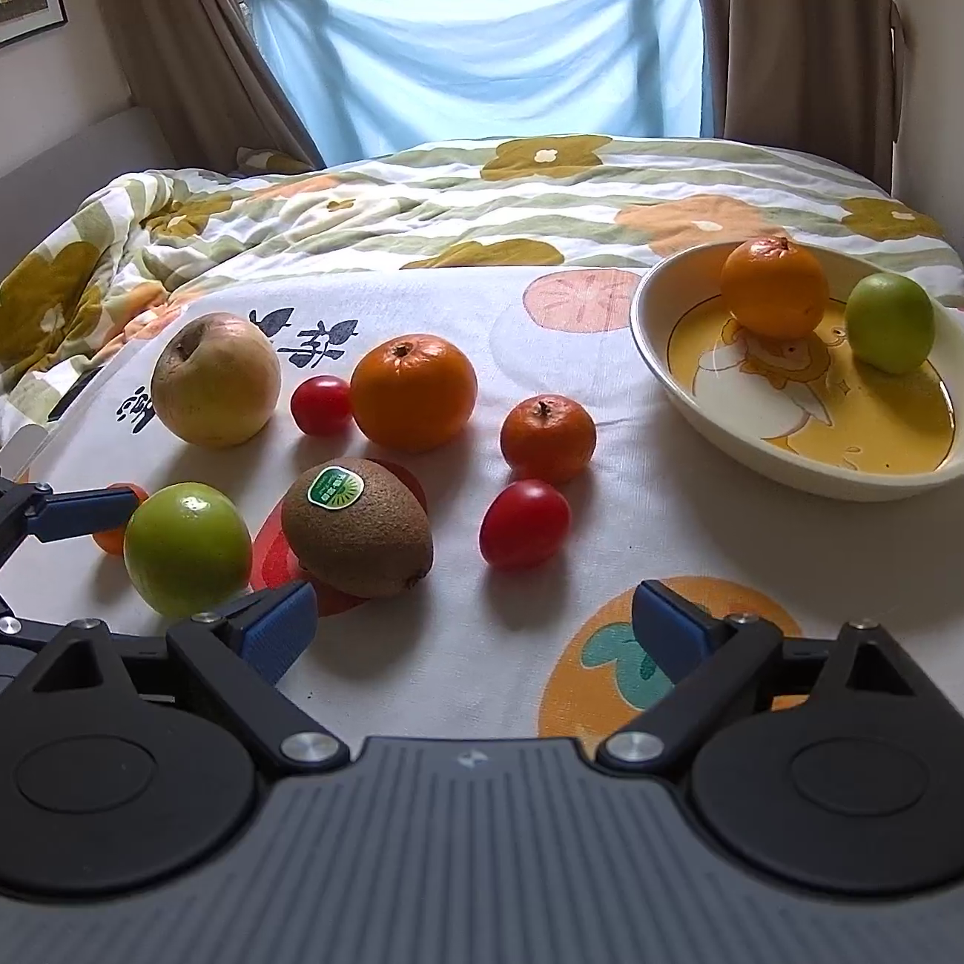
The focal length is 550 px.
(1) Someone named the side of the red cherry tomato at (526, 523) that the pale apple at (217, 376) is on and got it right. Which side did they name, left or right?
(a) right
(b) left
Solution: (b) left
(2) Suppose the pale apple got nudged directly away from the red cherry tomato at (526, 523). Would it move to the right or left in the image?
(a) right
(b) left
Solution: (b) left
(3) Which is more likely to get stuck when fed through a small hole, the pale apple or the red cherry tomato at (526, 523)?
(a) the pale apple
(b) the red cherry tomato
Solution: (a) the pale apple
